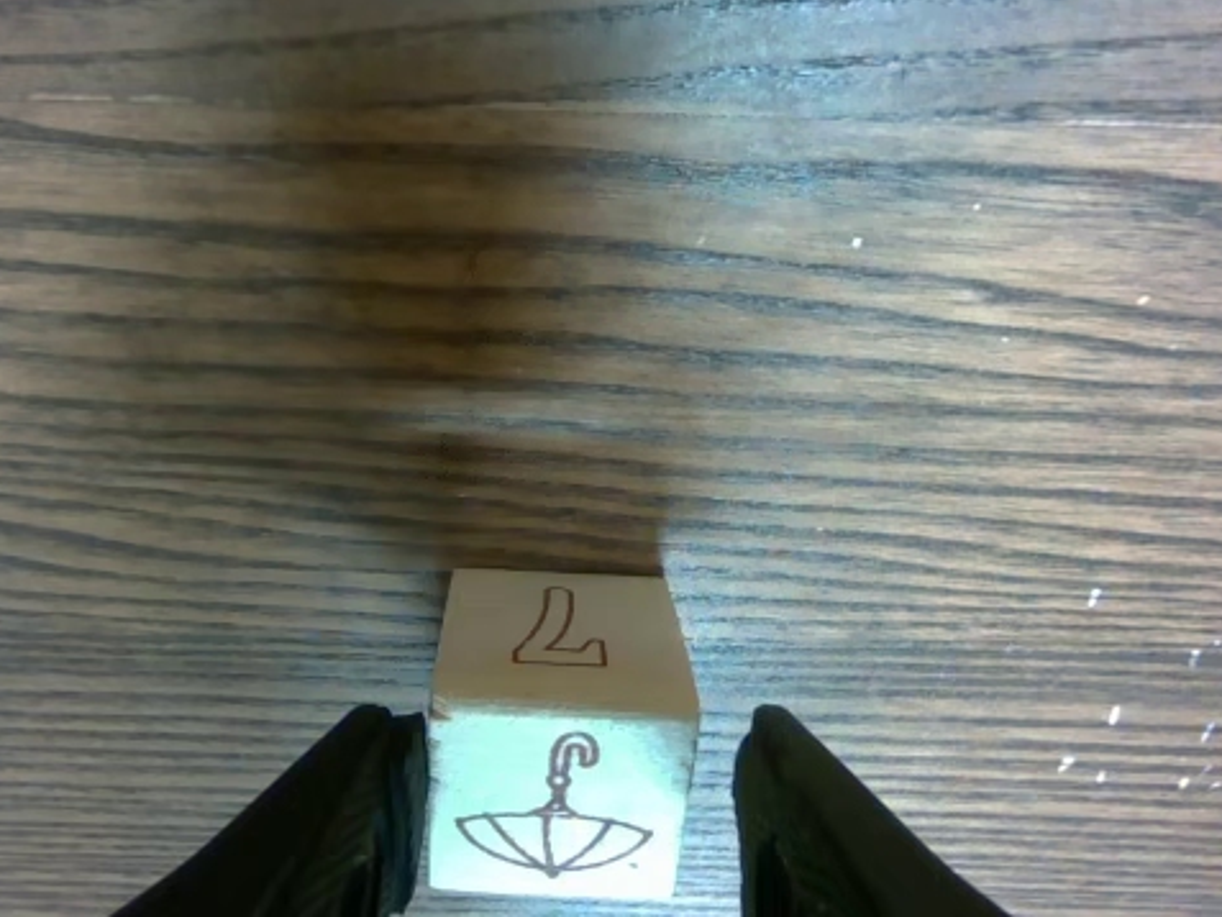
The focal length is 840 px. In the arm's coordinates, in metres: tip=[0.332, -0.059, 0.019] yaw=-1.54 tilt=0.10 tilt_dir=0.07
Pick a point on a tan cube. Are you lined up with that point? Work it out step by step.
Tan cube: pixel (564, 700)
Going straight down, the gripper lands at: (541, 752)
Offset right in the image ≈ 0.002 m
Offset up in the image ≈ 0.008 m
Image right, in the arm's axes = (cos(yaw), sin(yaw)) = (cos(-1.54), sin(-1.54)) = (0.031, -1.000)
Image up, in the arm's axes = (-sin(yaw), cos(yaw)) = (1.000, 0.031)
Move = offset right · image right + offset up · image up = 0.002 · (0.031, -1.000) + 0.008 · (1.000, 0.031) = (0.008, -0.002) m
New position = tip + move = (0.332, -0.059) + (0.008, -0.002) = (0.340, -0.061) m
Length of the move = √(0.008² + (-0.002)²) = 0.008 m
Lined up (within 0.02 m)? 0.008 < 0.02, so yes
